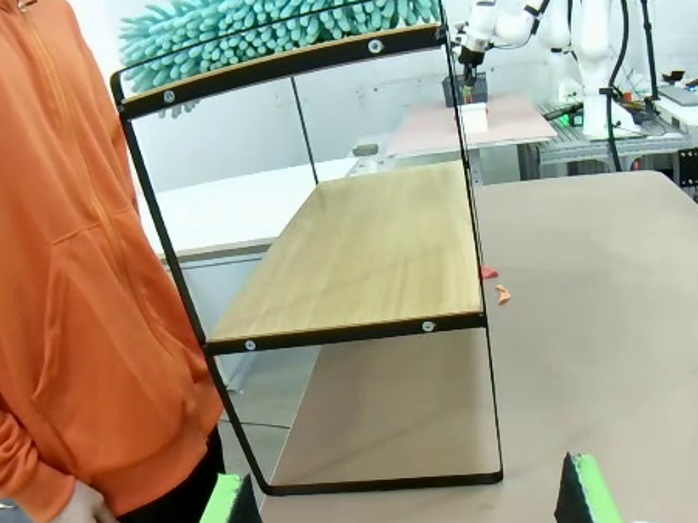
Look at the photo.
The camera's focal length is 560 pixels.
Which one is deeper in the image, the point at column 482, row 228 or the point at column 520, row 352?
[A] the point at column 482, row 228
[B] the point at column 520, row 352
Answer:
[A] the point at column 482, row 228
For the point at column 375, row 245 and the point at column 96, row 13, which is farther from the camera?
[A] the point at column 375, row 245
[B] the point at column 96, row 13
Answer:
[B] the point at column 96, row 13
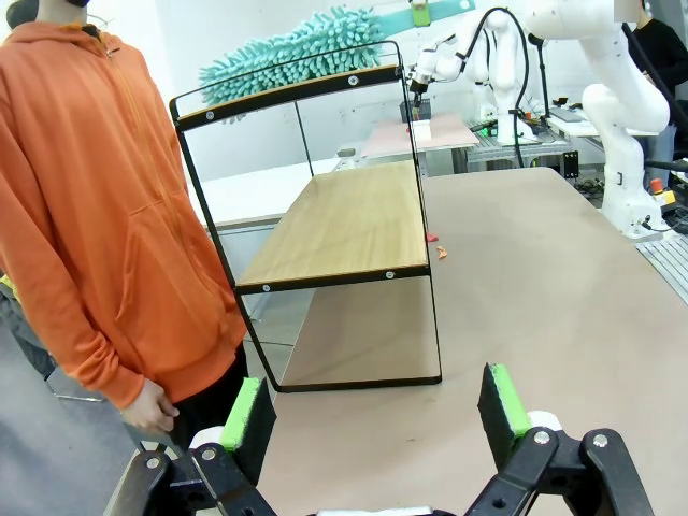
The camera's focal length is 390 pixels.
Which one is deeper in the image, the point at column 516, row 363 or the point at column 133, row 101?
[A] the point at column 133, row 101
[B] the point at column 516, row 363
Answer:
[A] the point at column 133, row 101
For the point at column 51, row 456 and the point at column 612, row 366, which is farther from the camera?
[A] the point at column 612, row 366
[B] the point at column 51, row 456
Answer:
[B] the point at column 51, row 456
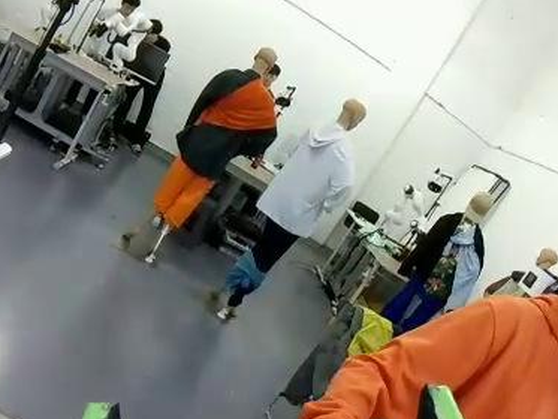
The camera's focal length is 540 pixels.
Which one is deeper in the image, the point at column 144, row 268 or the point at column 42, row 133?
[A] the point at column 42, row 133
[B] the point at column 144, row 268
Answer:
[A] the point at column 42, row 133
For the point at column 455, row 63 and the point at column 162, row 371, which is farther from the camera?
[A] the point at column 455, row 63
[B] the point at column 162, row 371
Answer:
[A] the point at column 455, row 63
